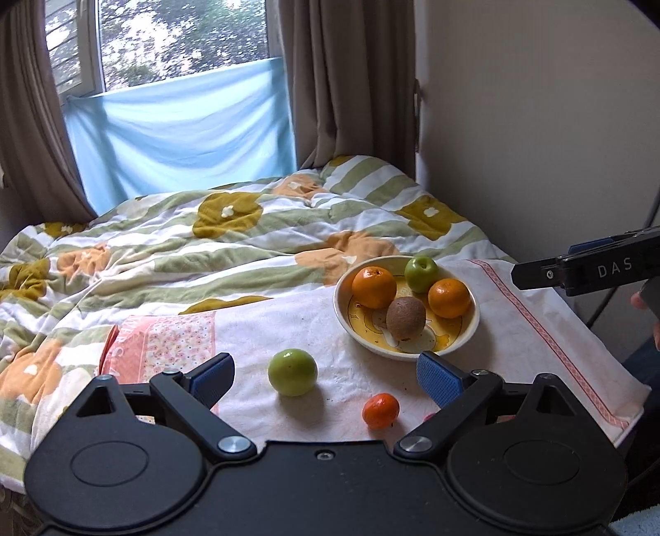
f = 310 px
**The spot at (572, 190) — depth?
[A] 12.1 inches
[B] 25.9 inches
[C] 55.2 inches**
B

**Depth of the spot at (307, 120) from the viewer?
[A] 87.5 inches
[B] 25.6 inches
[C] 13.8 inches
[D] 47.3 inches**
D

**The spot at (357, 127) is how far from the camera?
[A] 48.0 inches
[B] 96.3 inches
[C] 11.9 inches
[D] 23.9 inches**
A

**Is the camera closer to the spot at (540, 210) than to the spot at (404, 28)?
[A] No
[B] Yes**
B

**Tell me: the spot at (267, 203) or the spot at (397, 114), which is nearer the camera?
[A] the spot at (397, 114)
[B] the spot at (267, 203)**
B

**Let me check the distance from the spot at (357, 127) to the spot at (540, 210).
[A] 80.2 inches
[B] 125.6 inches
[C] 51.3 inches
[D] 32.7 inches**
D

